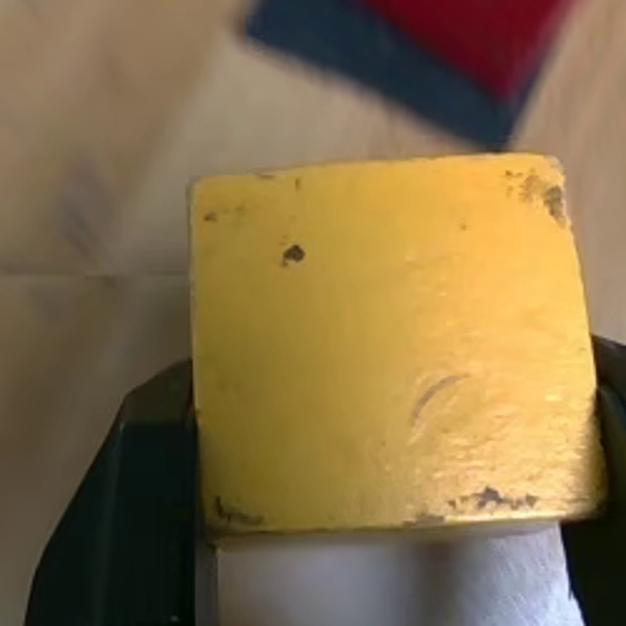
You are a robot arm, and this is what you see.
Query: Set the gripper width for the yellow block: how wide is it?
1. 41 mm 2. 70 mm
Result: 1. 41 mm
